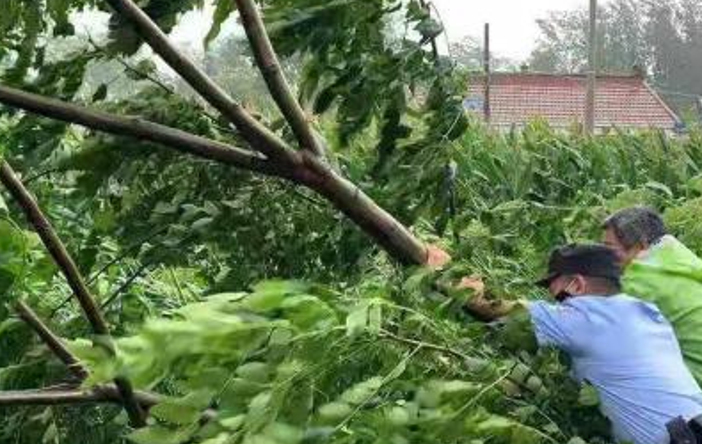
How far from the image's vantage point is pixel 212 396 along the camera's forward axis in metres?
1.66

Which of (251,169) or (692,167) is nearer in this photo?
(251,169)

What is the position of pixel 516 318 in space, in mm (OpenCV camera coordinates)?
(389, 228, 2947)

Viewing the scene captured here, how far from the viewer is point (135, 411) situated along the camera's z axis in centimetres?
276

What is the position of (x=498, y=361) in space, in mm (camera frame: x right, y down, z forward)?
(335, 317, 2839)

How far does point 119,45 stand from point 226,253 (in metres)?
1.04

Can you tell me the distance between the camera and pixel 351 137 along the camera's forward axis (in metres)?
3.23

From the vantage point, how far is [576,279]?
3569 mm

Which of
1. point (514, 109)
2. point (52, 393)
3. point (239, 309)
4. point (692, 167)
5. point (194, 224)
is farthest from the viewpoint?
point (514, 109)

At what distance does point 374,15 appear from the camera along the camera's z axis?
10.3ft

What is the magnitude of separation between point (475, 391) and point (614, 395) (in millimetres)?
978

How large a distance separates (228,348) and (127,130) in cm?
119

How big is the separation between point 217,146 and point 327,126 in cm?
69

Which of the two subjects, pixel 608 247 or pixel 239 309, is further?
pixel 608 247

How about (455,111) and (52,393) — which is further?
(455,111)

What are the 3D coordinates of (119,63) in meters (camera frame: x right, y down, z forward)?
(-0.54, -0.37, 2.95)

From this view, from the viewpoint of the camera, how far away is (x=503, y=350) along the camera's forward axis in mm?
2967

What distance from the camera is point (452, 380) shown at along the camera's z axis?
8.00ft

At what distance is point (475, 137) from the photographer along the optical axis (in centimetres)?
1132

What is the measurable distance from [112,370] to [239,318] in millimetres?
207

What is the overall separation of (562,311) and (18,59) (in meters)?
1.48

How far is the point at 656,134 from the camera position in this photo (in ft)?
38.9

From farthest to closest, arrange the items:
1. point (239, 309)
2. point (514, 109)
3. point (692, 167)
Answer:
point (514, 109), point (692, 167), point (239, 309)
